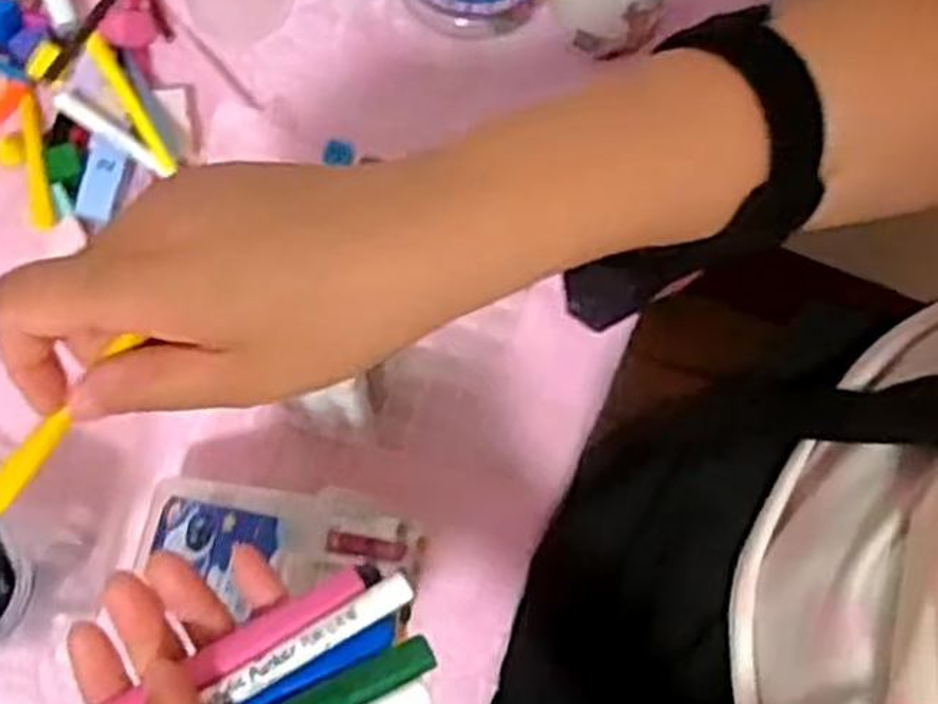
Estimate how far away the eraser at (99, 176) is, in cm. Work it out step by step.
Edge pixels: (111, 145), (90, 227)
Real size: about 4.9 cm
Size in the image = sqrt((111 - 90)^2 + (227 - 145)^2) = 85 px
Focal length: about 1060 px
Distance = focal length * real size / size in the image = 1060 * 4.9 / 85 = 61.1 cm
